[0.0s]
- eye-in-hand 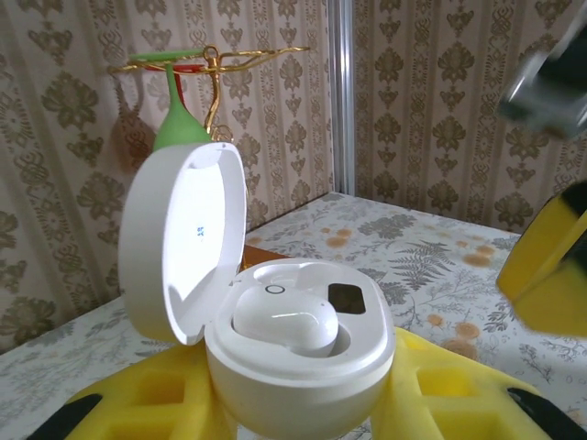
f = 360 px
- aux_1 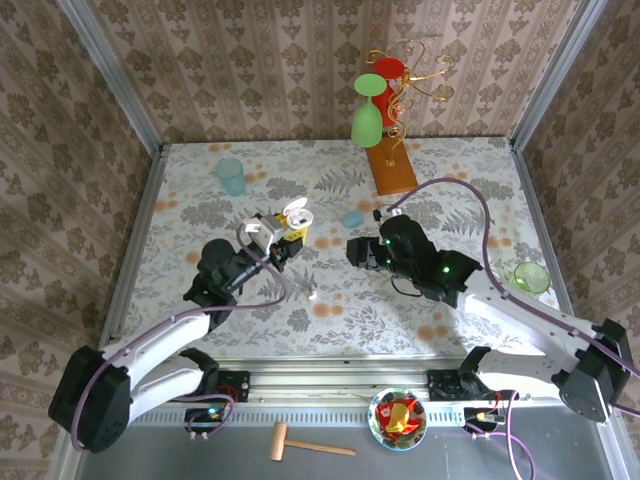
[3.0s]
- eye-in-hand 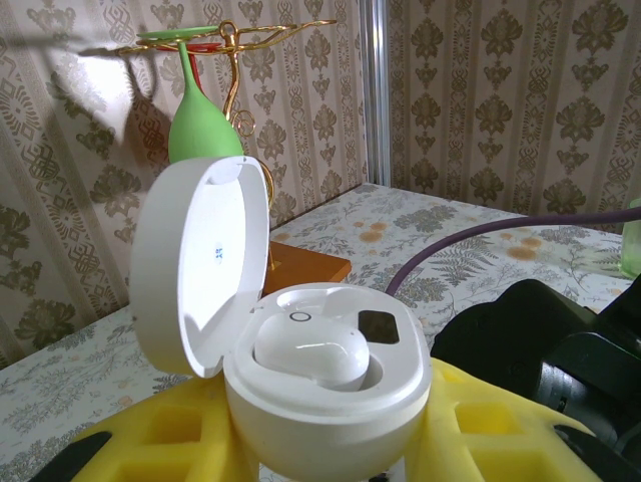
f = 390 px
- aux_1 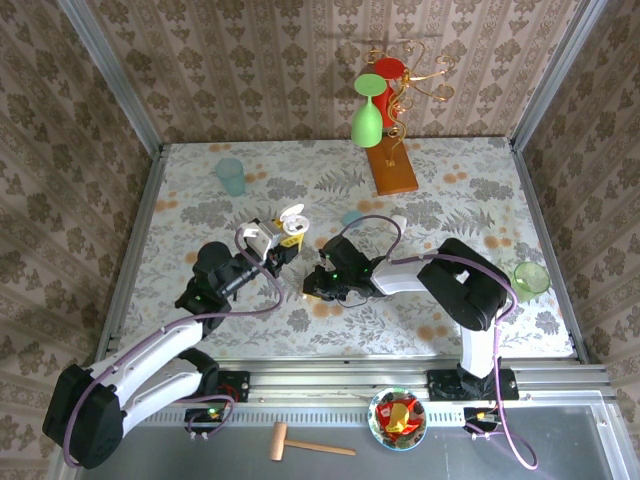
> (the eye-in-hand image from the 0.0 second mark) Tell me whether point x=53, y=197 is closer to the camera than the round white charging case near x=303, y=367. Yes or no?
no
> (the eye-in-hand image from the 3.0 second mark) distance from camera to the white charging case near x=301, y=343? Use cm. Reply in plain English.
The white charging case near x=301, y=343 has a depth from the camera of 7.2 cm.
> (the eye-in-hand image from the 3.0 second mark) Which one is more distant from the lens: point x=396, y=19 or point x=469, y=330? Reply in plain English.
Of point x=396, y=19 and point x=469, y=330, the one sitting further away is point x=396, y=19.
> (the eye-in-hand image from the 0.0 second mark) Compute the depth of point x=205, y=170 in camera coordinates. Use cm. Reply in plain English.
The z-distance from the camera to point x=205, y=170 is 9.1 cm.
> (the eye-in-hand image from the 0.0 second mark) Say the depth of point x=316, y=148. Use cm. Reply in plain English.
From the lens, point x=316, y=148 is about 86.2 cm away.
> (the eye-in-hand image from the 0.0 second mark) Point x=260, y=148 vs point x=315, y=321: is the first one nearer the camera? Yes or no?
no
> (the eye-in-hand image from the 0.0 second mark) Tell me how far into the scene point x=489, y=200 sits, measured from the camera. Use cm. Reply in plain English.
Point x=489, y=200 sits 71.6 cm from the camera.
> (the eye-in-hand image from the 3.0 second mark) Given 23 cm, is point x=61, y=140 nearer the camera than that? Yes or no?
no
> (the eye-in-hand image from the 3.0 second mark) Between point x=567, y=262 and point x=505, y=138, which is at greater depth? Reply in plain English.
Measured from the camera, the farther of point x=567, y=262 and point x=505, y=138 is point x=505, y=138.
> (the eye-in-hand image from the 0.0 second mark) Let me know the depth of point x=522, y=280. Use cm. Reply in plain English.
The distance between the lens and point x=522, y=280 is 20.0 cm.
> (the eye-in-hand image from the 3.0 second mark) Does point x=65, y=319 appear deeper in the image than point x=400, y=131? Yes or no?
no
